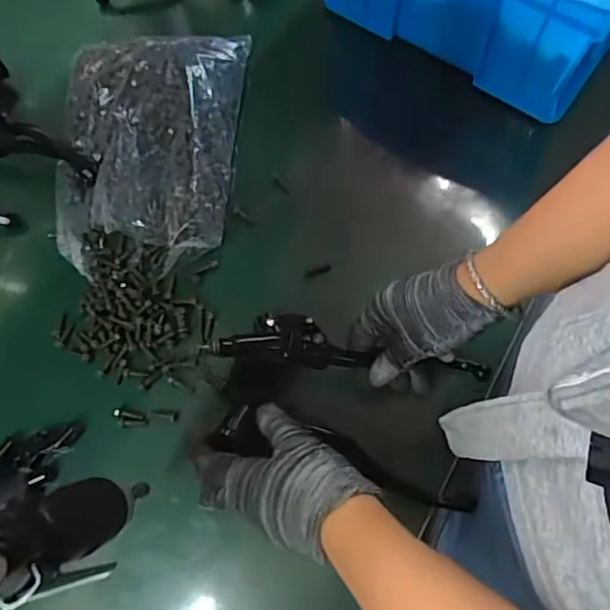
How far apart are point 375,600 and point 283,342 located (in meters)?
0.218

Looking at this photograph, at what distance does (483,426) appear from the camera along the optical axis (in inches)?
14.13

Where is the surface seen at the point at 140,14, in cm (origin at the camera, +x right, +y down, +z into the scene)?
(-19.8, -35.0, 70.1)

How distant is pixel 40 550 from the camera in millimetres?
260

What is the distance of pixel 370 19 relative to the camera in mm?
647

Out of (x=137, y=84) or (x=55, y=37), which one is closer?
(x=137, y=84)

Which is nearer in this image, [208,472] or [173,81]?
[208,472]

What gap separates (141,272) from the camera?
576 millimetres

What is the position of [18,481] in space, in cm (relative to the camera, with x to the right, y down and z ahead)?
(-25.9, 16.0, 52.7)

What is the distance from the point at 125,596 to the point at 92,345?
0.741 feet

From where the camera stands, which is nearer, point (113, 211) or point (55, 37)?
point (113, 211)

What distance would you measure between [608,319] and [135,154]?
0.510m

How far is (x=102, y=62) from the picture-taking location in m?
0.599

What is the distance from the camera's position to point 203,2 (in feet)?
2.295

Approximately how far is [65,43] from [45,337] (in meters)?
0.636

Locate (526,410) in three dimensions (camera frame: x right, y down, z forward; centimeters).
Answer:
(12.1, 5.8, 32.0)

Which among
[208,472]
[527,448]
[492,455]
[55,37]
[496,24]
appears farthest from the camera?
[55,37]

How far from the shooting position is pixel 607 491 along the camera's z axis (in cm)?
26.9

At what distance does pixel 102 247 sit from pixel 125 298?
6.7cm

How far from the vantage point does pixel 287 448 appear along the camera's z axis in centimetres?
43.0

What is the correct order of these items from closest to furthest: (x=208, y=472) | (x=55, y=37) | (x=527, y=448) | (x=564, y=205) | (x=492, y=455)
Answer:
(x=527, y=448) < (x=492, y=455) < (x=564, y=205) < (x=208, y=472) < (x=55, y=37)

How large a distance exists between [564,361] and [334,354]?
0.295 m

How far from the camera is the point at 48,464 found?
53.5 cm
